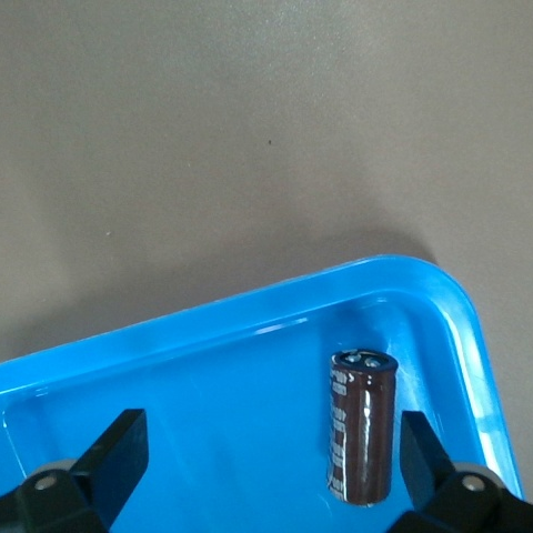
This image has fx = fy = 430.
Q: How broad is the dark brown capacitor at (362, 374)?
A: about 2.7 centimetres
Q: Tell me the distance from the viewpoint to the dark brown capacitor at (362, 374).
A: about 17.8 centimetres
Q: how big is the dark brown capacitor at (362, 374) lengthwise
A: about 6.7 centimetres
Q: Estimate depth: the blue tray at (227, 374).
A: about 21.0 centimetres
